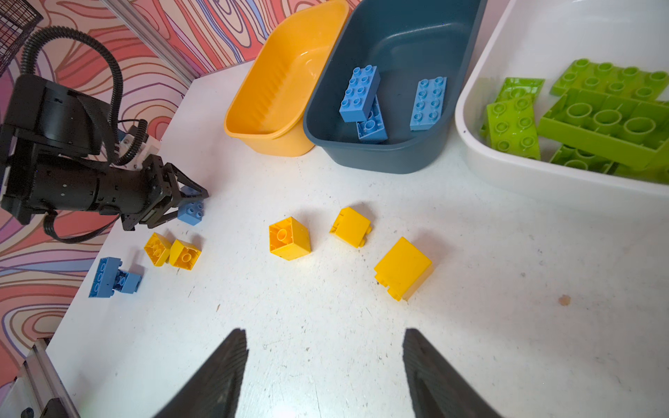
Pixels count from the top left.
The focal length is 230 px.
> If you index the photo as a matrix with rows counted from the top, does the blue lego near (x=373, y=134) sit in an earlier row than the short yellow lego near (x=351, y=227)?
yes
> A horizontal line sweeps up the photo from the bottom edge. Which of the blue brick near (x=366, y=79) or the short yellow lego near (x=351, y=227) does it touch first?
the short yellow lego
> Viewing the camera frame correctly, on which side of the gripper is the blue lego near (x=373, y=134), left or right?
right
